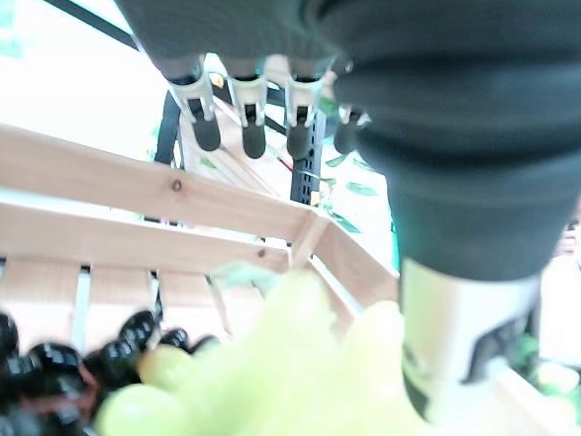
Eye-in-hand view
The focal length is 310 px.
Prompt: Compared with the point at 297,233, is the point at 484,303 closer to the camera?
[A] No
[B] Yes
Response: [B] Yes

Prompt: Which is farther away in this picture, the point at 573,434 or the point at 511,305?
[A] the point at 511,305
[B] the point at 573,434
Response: [B] the point at 573,434

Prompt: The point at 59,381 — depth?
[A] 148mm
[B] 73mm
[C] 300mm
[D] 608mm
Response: [A] 148mm

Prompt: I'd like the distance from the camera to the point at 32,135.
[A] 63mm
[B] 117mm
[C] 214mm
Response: [C] 214mm

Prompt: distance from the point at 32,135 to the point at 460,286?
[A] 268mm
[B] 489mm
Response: [A] 268mm

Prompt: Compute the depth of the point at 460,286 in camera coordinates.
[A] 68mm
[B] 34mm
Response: [A] 68mm

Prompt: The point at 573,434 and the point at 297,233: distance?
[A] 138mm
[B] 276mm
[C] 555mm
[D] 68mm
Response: [B] 276mm

